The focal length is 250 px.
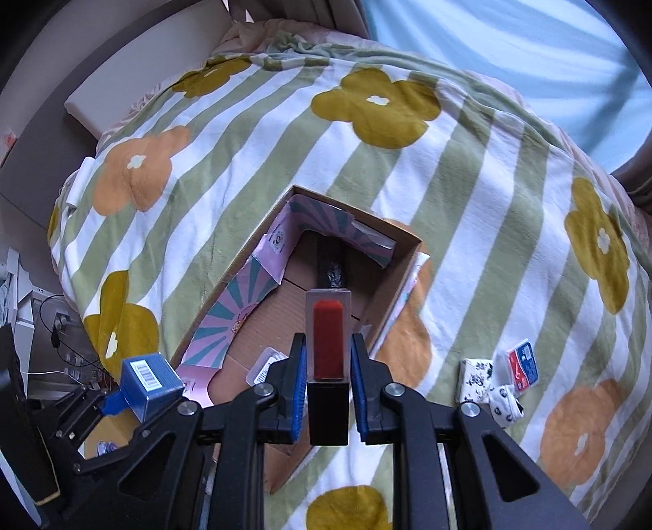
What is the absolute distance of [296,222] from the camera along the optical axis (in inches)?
13.02

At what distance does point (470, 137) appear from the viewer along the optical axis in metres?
0.349

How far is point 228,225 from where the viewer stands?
0.392 metres

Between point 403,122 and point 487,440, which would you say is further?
point 403,122

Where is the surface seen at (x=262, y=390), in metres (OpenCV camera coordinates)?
(-0.020, 0.038, 0.075)

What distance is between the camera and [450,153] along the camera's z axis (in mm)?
352

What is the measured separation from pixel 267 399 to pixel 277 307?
27.4 cm

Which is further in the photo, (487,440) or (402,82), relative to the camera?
(402,82)

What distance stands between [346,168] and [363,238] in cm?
15.3

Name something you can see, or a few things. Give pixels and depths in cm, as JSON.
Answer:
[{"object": "red-and-blue sachet", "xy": [523, 365], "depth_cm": 25.7}, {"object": "tall lipstick case", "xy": [329, 338], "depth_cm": 9.7}, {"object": "striped floral blanket", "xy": [469, 204], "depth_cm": 33.3}]

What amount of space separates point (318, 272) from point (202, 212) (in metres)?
0.251

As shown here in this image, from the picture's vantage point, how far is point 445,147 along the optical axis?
1.168ft

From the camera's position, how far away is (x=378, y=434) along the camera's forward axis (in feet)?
0.202

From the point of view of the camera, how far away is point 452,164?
1.144 ft

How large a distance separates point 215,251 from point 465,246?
394 mm

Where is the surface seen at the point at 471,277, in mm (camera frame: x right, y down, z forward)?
(214, 2, 316)

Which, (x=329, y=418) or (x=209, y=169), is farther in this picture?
(x=209, y=169)

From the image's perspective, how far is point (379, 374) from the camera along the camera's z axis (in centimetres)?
8.5
